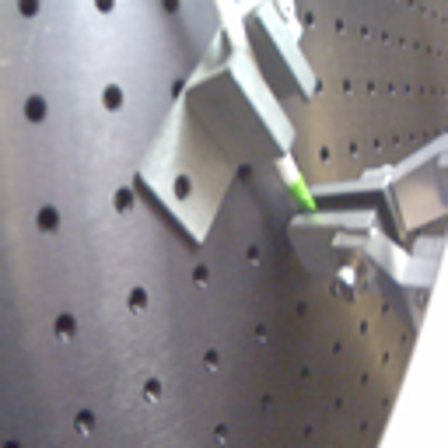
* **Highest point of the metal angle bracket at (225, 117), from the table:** 3 cm
